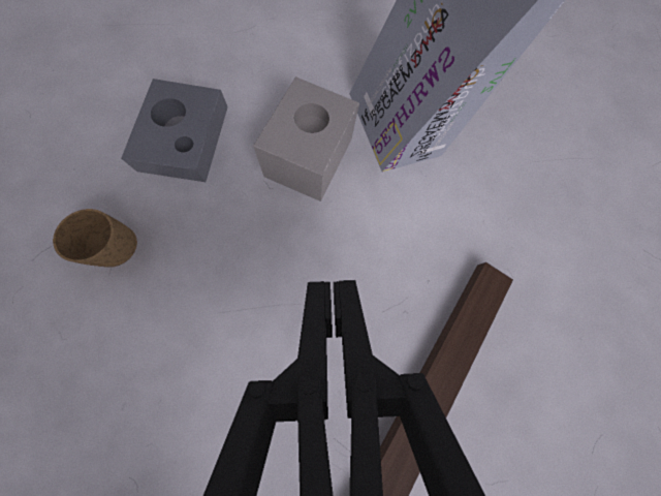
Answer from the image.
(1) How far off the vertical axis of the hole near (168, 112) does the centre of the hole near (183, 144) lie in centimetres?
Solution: 3.1
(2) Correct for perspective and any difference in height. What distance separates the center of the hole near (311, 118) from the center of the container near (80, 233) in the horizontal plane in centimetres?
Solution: 16.4
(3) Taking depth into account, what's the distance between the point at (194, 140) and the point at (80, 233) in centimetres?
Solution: 10.0
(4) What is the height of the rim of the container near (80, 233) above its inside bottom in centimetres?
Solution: 2.1
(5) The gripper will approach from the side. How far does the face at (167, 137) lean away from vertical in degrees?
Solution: 90
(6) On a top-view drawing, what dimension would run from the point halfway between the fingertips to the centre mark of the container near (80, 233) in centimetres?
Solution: 15.8
